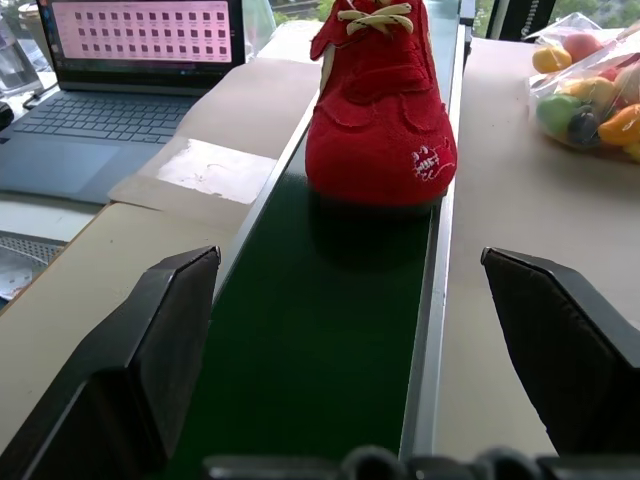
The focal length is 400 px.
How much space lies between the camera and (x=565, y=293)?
71mm

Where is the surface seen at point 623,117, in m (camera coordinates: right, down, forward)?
(0.221, -0.090, 0.285)

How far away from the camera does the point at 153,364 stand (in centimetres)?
6.3

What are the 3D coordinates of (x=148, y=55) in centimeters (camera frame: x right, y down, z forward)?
(-24.5, -26.5, 55.8)

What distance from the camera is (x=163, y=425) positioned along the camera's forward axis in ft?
0.21

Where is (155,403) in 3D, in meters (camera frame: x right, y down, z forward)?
(-0.027, 0.027, 0.064)

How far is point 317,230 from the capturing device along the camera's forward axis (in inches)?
7.12

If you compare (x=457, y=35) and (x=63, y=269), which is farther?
(x=457, y=35)

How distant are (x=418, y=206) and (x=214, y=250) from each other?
0.342 feet

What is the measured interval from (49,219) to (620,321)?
1.581 ft

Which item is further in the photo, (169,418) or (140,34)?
(140,34)

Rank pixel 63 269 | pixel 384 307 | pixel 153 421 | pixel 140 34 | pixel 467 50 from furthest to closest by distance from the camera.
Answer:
pixel 140 34 > pixel 467 50 > pixel 63 269 > pixel 384 307 > pixel 153 421

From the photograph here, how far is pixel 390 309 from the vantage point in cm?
14.7

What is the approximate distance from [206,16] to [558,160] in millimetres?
447

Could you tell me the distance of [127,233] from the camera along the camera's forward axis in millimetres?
281

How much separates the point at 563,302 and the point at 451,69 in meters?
0.26

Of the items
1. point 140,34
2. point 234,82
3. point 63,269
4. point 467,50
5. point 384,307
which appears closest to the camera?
point 384,307

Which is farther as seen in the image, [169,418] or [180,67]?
[180,67]

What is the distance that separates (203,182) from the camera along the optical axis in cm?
31.3

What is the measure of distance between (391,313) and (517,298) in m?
0.06

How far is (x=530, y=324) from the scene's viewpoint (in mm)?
81

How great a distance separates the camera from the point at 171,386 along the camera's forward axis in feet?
0.23

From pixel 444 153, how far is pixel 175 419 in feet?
0.47
